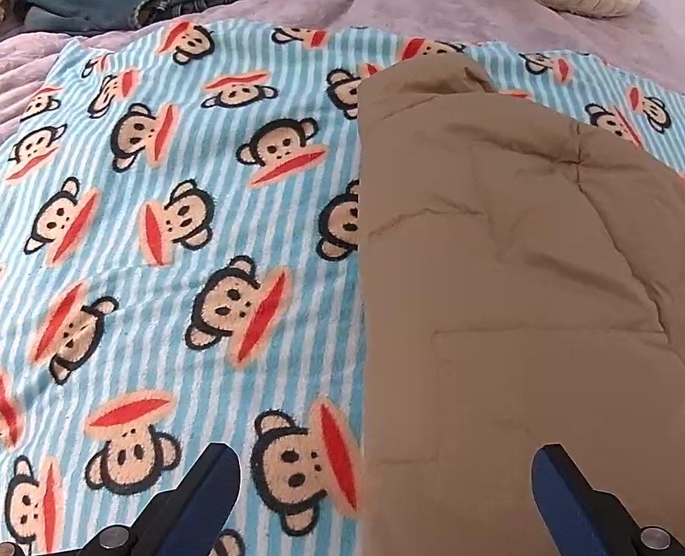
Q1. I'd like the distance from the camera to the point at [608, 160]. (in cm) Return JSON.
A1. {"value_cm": 22.8}

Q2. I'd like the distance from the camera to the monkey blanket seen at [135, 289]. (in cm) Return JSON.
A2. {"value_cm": 31.3}

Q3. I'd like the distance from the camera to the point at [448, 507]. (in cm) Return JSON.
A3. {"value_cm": 15.9}

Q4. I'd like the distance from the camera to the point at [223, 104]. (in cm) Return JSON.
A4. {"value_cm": 39.5}

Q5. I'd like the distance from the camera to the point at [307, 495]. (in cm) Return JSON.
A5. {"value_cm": 24.0}

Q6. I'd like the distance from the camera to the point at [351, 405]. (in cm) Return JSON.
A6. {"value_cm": 27.1}

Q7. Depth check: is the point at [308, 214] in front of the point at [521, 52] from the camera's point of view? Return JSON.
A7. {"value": true}

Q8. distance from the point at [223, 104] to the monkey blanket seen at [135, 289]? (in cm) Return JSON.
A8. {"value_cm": 20.2}

